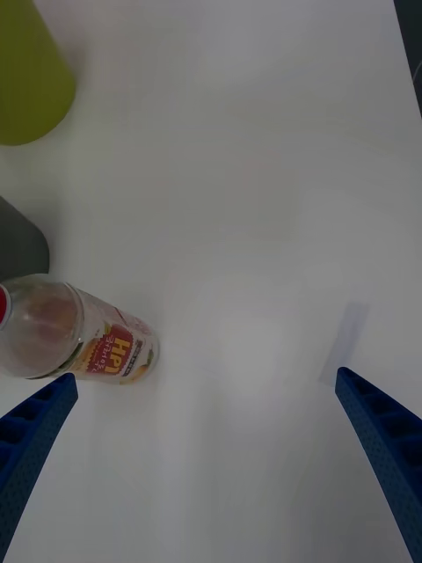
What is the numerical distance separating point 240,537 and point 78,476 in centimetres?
16.3

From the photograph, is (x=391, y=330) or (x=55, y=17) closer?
(x=391, y=330)

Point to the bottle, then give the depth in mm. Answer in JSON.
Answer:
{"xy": [76, 339], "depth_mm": 215}

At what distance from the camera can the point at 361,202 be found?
1.139 ft

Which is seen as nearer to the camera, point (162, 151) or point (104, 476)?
point (104, 476)

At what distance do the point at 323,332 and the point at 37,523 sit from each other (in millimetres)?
331

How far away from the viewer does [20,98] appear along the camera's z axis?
0.413 meters

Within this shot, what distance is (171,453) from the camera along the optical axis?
32.1cm

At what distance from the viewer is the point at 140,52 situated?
0.475 meters

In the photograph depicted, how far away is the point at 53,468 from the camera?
34.2 cm

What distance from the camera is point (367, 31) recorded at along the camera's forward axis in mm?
404

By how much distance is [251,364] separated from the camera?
32.7 centimetres

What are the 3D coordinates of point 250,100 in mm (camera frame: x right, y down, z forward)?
(48, -218, 411)

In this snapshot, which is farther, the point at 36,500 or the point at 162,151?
the point at 162,151

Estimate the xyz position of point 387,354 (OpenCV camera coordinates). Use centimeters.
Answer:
(15.7, 6.3, 30.5)

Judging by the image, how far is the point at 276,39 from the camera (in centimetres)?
42.9

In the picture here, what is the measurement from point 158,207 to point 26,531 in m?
0.355

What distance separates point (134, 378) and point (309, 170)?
0.280 meters
